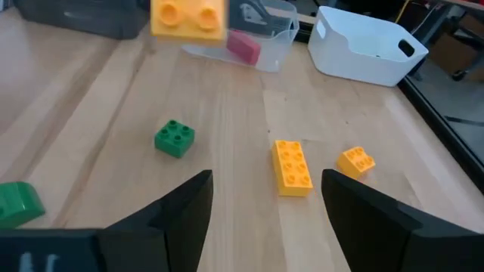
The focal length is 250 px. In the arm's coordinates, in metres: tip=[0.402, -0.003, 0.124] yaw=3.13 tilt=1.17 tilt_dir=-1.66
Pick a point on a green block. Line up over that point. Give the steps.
Green block: pixel (175, 139)
Going straight down, the gripper lands at: (226, 268)
Offset right in the picture ~ -0.062 m
Offset up in the picture ~ 0.109 m
Picture right, in the arm's axes = (cos(yaw), sin(yaw)) = (cos(3.13), sin(3.13)) = (-1.000, 0.012)
Picture up, in the arm's axes = (-sin(yaw), cos(yaw)) = (-0.012, -1.000)
Move = offset right * picture right + offset up * picture up = -0.062 * (-1.000, 0.012) + 0.109 * (-0.012, -1.000) = (0.061, -0.110) m
Target = tip + move = (0.402, -0.003) + (0.061, -0.110) = (0.463, -0.113) m
Distance to move = sqrt(0.061**2 + (-0.110)**2) = 0.126 m
Lined up before the move (within 0.02 m)? 0.126 >= 0.02, so no
